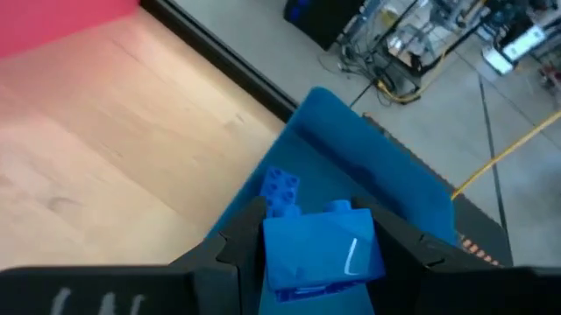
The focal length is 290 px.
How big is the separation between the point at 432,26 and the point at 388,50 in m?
0.85

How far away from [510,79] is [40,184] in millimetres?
5281

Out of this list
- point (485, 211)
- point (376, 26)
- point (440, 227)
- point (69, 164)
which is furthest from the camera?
point (376, 26)

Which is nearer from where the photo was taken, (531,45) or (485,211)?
(485,211)

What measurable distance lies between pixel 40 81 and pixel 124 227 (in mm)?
127

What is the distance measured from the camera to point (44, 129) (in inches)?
7.52

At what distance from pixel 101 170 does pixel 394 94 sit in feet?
8.19

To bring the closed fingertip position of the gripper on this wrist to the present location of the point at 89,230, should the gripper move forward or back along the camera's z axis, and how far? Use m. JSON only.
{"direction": "forward", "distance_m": 0.066}

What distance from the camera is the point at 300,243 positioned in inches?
2.97

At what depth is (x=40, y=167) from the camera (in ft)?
0.59

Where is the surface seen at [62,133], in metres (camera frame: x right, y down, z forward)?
(-0.152, -0.018, 0.196)

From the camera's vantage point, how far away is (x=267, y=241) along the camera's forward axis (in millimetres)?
76

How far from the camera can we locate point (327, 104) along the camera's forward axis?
266 millimetres

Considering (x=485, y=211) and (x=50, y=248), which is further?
(x=485, y=211)

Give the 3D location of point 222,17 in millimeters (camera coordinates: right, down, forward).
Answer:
(-364, -877, 1755)

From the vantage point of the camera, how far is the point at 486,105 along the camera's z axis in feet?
11.28

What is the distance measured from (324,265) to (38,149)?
205 millimetres

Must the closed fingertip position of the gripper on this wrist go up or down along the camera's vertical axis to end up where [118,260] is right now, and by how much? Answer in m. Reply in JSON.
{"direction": "down", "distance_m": 0.044}

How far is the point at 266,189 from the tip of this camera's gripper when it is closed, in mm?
124

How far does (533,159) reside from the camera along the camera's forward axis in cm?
338.9

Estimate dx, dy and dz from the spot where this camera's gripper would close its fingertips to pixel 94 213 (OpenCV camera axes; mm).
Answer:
(-130, 16, 72)

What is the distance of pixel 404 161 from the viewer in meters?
0.28

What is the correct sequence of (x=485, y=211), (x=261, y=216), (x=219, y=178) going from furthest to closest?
1. (x=485, y=211)
2. (x=219, y=178)
3. (x=261, y=216)

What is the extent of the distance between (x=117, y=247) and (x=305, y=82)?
5.843 feet

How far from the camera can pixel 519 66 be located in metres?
4.03

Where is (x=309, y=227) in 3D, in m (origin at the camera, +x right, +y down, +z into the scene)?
(0.008, 0.018, 0.077)

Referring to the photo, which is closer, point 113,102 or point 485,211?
point 113,102
